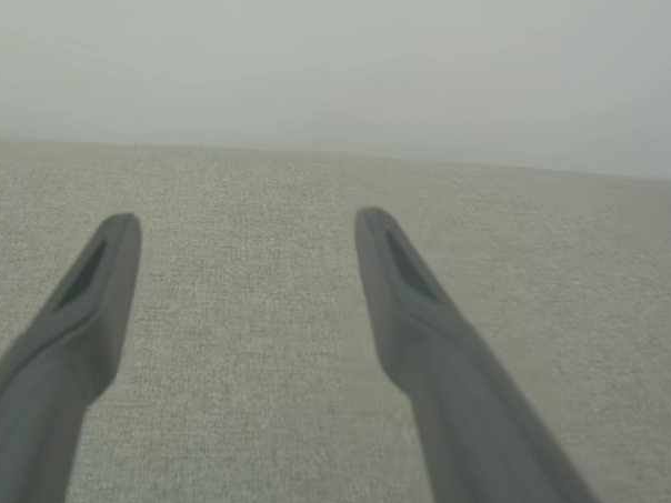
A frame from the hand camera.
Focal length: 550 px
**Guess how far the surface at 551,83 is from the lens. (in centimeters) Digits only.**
56.8

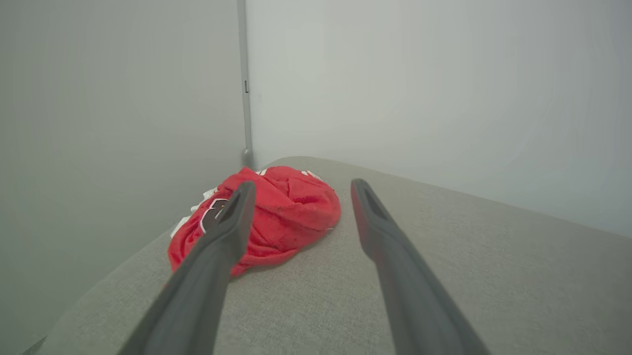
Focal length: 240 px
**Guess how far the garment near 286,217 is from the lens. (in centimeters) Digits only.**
26.0

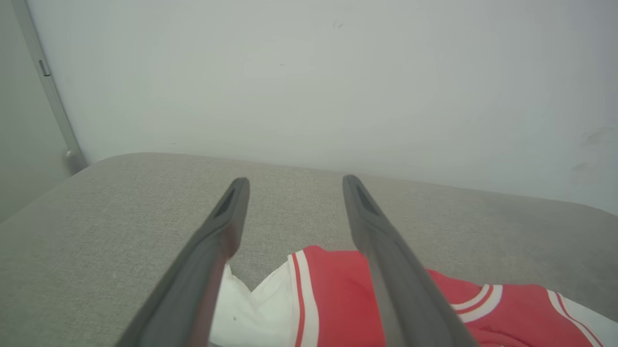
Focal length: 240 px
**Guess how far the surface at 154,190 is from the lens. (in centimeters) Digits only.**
34.2

